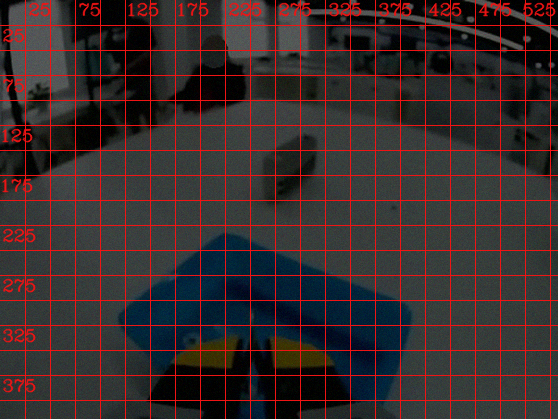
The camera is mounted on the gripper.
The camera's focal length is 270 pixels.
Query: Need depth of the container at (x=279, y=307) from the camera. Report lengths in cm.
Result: 22.9 cm.
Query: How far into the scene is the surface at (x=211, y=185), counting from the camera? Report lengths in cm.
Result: 42.8 cm.
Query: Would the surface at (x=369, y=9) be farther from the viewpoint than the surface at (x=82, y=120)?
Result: Yes.
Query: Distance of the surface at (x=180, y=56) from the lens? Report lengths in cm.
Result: 280.3 cm.
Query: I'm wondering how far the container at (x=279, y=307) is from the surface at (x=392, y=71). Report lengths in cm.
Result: 516.9 cm.
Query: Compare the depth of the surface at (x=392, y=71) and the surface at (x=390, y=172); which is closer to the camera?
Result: The surface at (x=390, y=172).
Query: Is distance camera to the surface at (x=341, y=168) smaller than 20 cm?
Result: No.
